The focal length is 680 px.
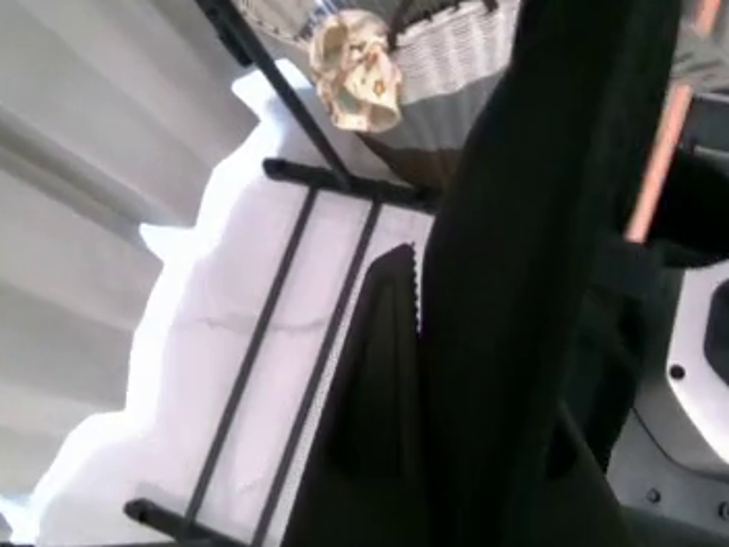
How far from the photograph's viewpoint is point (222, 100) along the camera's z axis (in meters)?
1.47

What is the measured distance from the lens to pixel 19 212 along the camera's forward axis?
1141 millimetres

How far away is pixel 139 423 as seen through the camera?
51.65 inches

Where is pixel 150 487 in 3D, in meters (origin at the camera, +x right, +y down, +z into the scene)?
(-0.401, 0.404, 1.259)

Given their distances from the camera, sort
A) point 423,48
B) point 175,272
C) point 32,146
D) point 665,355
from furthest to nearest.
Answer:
point 175,272, point 32,146, point 423,48, point 665,355

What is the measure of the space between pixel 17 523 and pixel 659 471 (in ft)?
4.35

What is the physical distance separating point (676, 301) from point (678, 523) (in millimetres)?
110

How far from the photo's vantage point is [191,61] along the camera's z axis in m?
1.33

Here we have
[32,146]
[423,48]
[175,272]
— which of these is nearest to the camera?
[423,48]

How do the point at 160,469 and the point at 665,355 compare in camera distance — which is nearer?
the point at 665,355

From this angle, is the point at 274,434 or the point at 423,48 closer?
the point at 423,48

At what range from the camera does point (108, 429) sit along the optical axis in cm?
132.4

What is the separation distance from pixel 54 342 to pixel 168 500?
372 millimetres

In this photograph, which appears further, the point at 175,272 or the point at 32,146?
the point at 175,272

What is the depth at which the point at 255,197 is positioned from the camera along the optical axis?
142.8 centimetres

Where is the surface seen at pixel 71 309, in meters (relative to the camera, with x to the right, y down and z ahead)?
(-0.564, 0.070, 1.300)

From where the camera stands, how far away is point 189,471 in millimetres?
1249

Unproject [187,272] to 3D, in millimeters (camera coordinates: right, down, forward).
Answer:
(-368, -2, 1410)

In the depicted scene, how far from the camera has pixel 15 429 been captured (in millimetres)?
1295

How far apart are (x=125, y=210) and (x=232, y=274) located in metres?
0.25

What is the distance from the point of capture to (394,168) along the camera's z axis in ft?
4.11

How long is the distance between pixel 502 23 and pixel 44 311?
95.4 cm

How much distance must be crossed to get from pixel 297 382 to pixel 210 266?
325 millimetres
